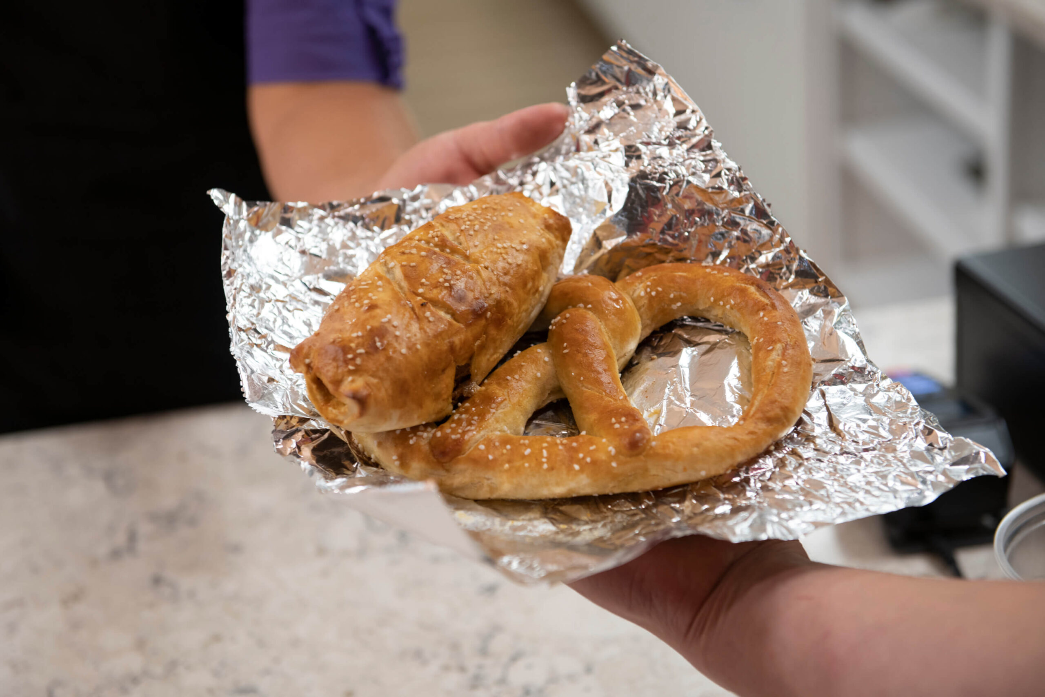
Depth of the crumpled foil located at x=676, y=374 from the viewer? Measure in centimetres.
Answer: 49.6 centimetres
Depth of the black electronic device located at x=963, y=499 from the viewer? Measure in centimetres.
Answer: 52.0 centimetres
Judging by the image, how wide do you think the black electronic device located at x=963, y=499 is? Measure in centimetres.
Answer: 7.3 centimetres
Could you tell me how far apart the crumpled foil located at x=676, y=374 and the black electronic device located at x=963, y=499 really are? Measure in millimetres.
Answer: 140 millimetres
